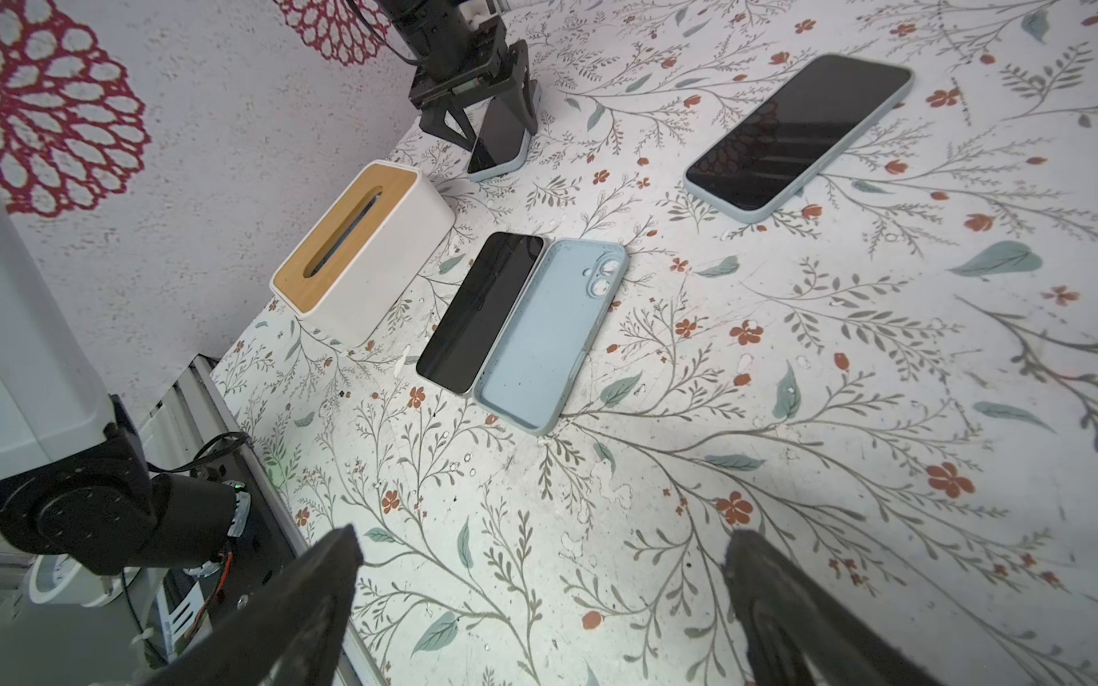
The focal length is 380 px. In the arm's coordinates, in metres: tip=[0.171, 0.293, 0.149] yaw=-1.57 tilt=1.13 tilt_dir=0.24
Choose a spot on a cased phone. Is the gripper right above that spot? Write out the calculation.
Cased phone: pixel (498, 148)
Spot straight below the gripper: (665, 590)
Gap right in the image ≈ -0.117 m
Gap up in the image ≈ 0.406 m
Image right, in the arm's axes = (cos(yaw), sin(yaw)) = (cos(-1.57), sin(-1.57)) = (0.001, -1.000)
Image up, in the arm's axes = (-sin(yaw), cos(yaw)) = (1.000, 0.001)
Move = gap right · image right + gap up · image up = -0.117 · (0.001, -1.000) + 0.406 · (1.000, 0.001) = (0.406, 0.117) m
Goal = tip + move = (0.171, 0.293) + (0.406, 0.117) = (0.577, 0.410) m
Length of the move = √(0.406² + 0.117²) = 0.423 m
Lined up (within 0.02 m)? 0.423 ≥ 0.02, so no
